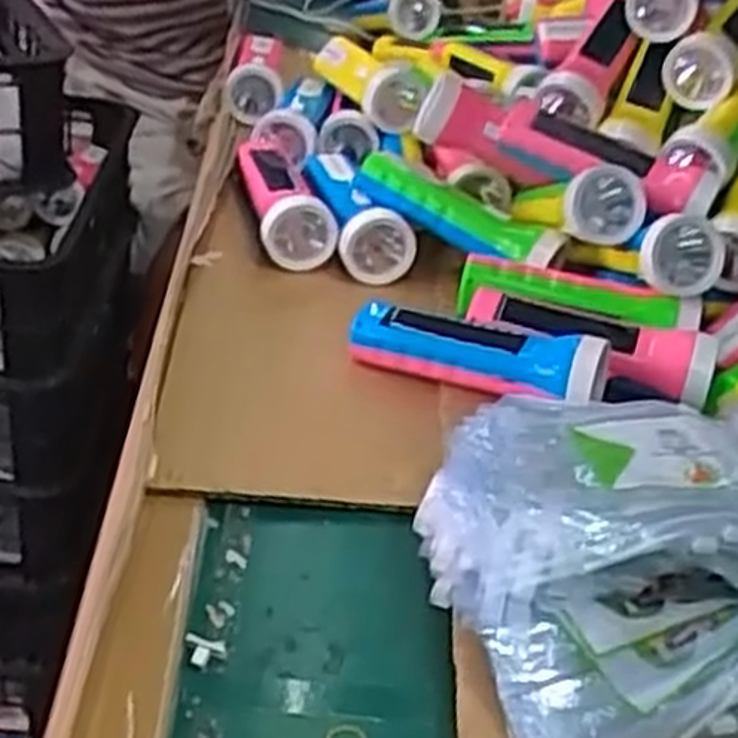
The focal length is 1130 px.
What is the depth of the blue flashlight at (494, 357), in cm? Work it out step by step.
Endpoints: (349, 332), (607, 375)
True span ≈ 16.7 cm
Apparent span = √((607 − 349)² + (375 − 332)²) = 262 px
Depth = focal length × true span / apparent span = 1130 × 16.7 / 262 = 72.0 cm
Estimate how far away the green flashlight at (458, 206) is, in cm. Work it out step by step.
Endpoints: (357, 170), (552, 260)
True span ≈ 15.7 cm
Apparent span = √((552 − 357)² + (260 − 170)²) = 215 px
Depth = focal length × true span / apparent span = 1130 × 15.7 / 215 = 82.5 cm
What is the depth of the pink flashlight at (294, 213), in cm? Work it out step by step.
Endpoints: (263, 139), (313, 270)
True span ≈ 11.0 cm
Apparent span = √((313 − 263)² + (270 − 139)²) = 140 px
Depth = focal length × true span / apparent span = 1130 × 11.0 / 140 = 88.8 cm
